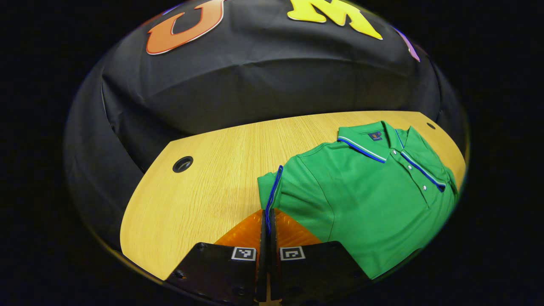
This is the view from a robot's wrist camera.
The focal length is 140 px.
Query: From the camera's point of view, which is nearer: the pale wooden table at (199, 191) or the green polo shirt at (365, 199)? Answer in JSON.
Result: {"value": "green polo shirt"}
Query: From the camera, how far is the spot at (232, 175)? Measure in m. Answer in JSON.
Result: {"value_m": 0.193}
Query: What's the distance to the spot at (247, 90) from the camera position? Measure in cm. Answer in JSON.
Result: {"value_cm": 29.1}
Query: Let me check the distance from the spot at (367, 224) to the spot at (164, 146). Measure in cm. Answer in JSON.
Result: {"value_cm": 55.1}
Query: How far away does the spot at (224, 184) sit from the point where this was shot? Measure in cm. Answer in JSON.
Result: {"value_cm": 18.1}
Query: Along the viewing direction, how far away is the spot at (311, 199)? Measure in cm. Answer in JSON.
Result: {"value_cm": 14.7}
